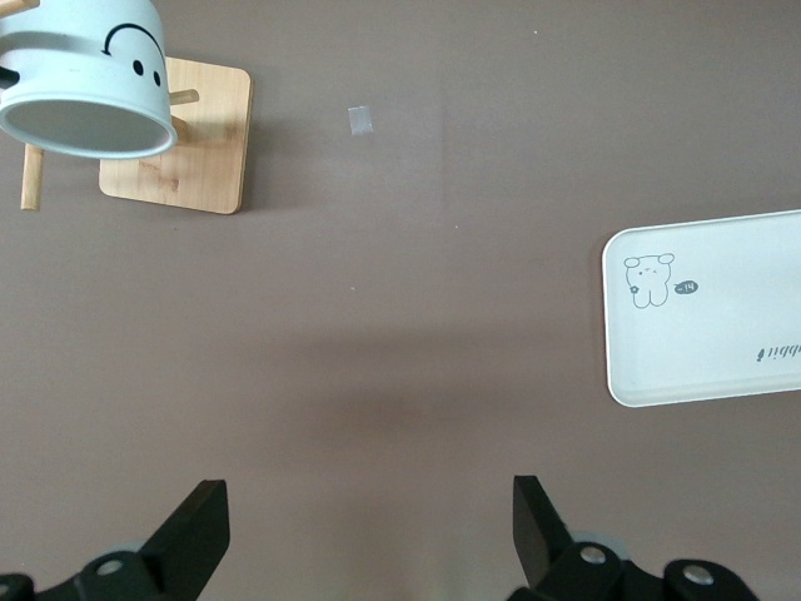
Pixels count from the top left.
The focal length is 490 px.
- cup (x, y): column 88, row 75
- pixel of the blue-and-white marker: not visible
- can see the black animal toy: no
